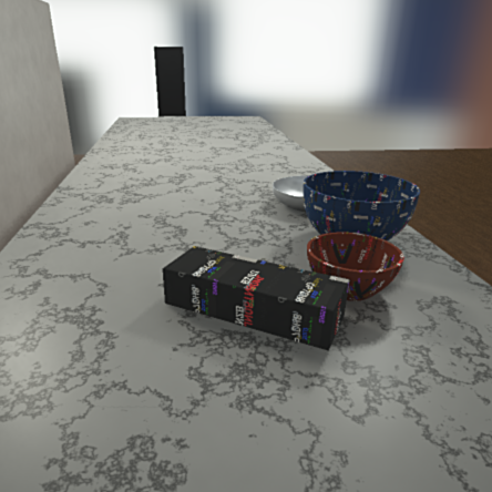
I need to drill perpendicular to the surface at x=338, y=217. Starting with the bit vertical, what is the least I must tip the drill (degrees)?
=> 80
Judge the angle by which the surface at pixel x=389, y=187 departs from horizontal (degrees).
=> 85
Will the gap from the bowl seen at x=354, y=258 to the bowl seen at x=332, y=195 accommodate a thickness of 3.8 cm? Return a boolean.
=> false
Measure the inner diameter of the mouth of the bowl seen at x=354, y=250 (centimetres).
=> 9.4
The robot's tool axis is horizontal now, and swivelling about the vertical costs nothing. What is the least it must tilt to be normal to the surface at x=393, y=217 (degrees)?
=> 8
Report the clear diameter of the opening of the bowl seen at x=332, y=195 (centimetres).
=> 14.5
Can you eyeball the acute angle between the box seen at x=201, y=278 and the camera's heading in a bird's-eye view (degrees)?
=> 66
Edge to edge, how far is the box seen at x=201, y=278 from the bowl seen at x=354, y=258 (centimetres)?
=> 0.8
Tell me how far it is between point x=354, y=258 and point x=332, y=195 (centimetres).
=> 17.0
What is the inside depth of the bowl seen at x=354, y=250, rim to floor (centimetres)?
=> 4.5
